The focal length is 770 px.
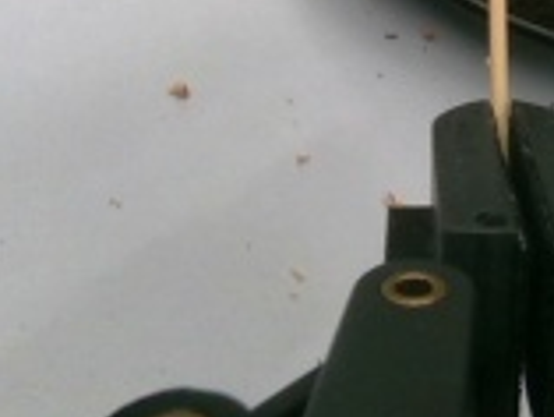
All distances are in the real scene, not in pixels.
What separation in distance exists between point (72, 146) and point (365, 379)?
12.1 cm

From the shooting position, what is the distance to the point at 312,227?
0.16 metres

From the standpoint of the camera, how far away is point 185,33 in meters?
0.18

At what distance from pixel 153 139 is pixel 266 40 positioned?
0.117 feet

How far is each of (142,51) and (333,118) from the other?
0.05m

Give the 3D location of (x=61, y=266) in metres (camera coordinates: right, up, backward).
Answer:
(-0.039, -0.010, -0.156)

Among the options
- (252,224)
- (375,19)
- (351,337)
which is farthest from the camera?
(375,19)

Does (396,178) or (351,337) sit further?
(396,178)

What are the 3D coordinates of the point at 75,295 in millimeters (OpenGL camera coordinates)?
(-36, -15, -153)

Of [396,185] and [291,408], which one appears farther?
[396,185]

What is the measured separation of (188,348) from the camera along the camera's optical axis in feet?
0.48

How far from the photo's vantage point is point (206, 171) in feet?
0.54

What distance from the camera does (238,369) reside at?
144 mm

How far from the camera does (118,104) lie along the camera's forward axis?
0.17 metres

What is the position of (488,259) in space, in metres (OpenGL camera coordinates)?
(0.021, -0.005, -0.076)

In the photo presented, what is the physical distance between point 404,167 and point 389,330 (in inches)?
3.85

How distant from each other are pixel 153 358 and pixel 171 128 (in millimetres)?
49

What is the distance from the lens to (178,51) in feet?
0.59

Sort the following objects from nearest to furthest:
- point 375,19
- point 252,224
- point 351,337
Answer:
point 351,337 → point 252,224 → point 375,19

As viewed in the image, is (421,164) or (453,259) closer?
(453,259)

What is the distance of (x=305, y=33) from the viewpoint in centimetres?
18.0

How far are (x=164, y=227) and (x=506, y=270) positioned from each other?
0.09 metres

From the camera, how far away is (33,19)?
18.7cm
